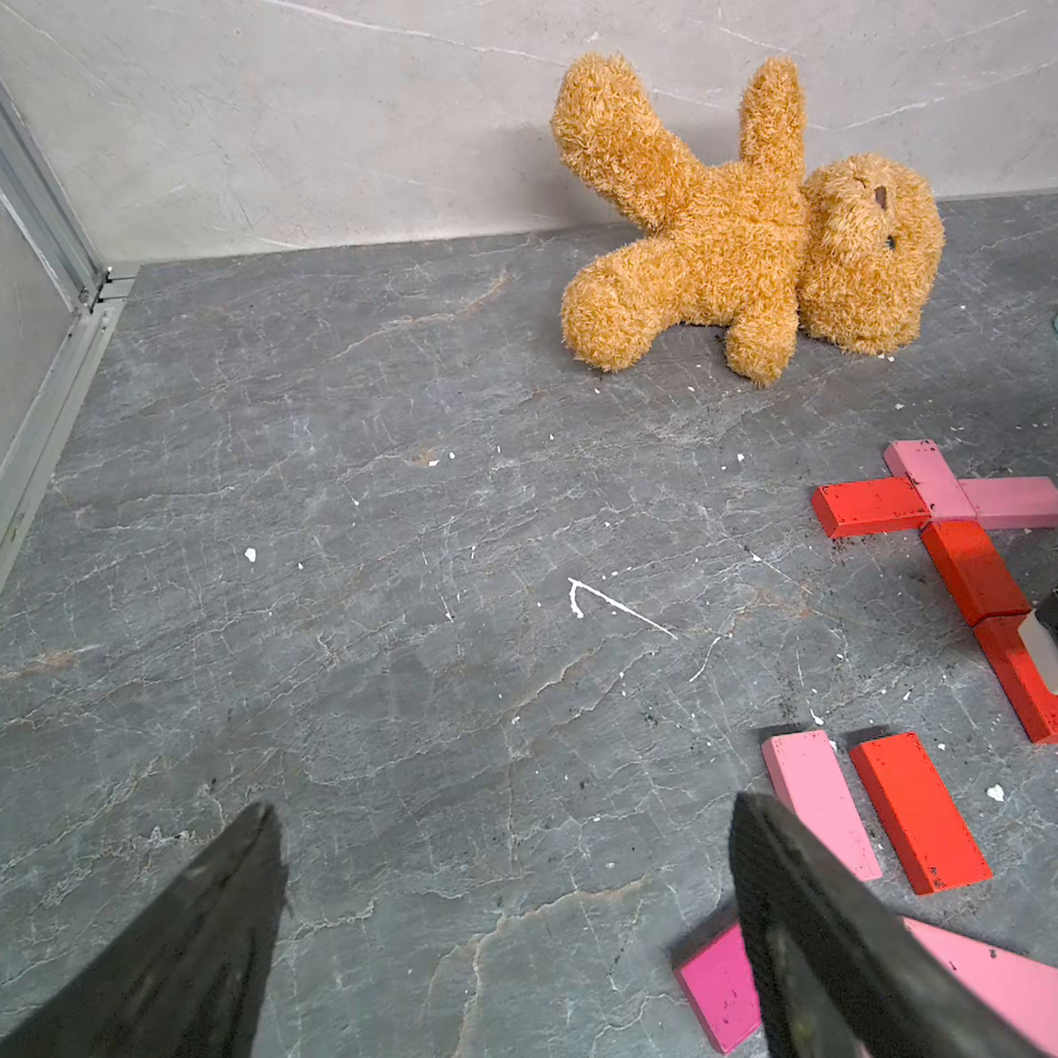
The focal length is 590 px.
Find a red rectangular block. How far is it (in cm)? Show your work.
Position in the image: (943, 861)
Edge pixels: (885, 829), (951, 798)
Span in the image = √((951 − 885)² + (829 − 798)²) = 73 px
Actual span ≈ 3.3 cm
Depth = focal length × actual span / span in the image = 590 × 3.3 / 73 = 26.7 cm
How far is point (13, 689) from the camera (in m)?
0.32
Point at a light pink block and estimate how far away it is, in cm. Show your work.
Position in the image: (913, 457)
Edge pixels: (903, 441), (951, 520)
Span in the image = √((951 − 903)² + (520 − 441)²) = 92 px
Actual span ≈ 5.8 cm
Depth = focal length × actual span / span in the image = 590 × 5.8 / 92 = 37.2 cm
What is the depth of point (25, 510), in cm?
39.4
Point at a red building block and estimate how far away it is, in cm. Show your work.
Position in the image: (878, 504)
Edge pixels: (816, 513), (923, 501)
Span in the image = √((923 − 816)² + (513 − 501)²) = 108 px
Actual span ≈ 6.6 cm
Depth = focal length × actual span / span in the image = 590 × 6.6 / 108 = 36.1 cm
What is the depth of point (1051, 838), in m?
0.28
